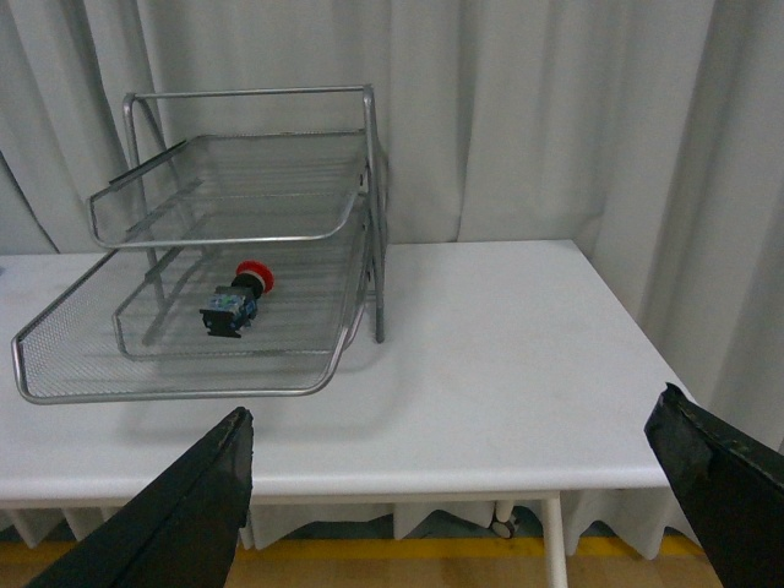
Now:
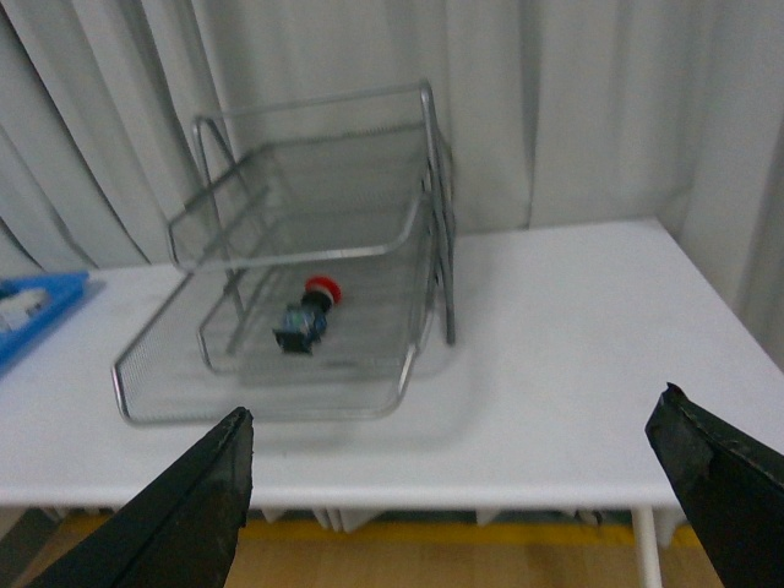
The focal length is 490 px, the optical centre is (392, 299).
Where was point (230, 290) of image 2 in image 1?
[152, 278]
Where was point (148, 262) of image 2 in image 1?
[57, 251]
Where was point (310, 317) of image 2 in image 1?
[240, 300]
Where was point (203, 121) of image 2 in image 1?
[135, 100]
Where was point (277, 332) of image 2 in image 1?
[204, 311]
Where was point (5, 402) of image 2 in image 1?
out of view
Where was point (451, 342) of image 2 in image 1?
[379, 339]
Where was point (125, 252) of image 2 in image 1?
[31, 238]
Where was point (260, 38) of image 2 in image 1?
[203, 27]
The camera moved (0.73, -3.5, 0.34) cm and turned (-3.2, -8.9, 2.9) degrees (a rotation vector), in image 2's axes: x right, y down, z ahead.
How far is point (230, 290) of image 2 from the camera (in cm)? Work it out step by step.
Match in image 1: (152, 278)
Lens distortion: small
Corrected for the turn = (152, 278) rotated by (3.2, 8.9, -2.9) degrees = (238, 262)
Disparity in y = 262 - 290 = -28 px
Pixels from centre = 262 - 299 = -37 px
Depth = (focal length × move down - pixels from centre × move ahead) / disparity = (490 × (-3.5) - (-37) × 0.34) / (-28) = (-1715 - (-12.58)) / (-28) = -1702.42 / (-28) = 60.8 cm
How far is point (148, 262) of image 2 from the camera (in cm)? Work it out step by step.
Match in image 1: (57, 251)
Lens distortion: small
Corrected for the turn = (57, 251) rotated by (3.2, 8.9, -2.9) degrees = (155, 242)
Disparity in y = 242 - 262 = -20 px
Pixels from centre = 242 - 299 = -57 px
Depth = (focal length × move down - pixels from centre × move ahead) / disparity = (490 × (-3.5) - (-57) × 0.34) / (-20) = (-1715 - (-19.38)) / (-20) = -1695.62 / (-20) = 84.8 cm
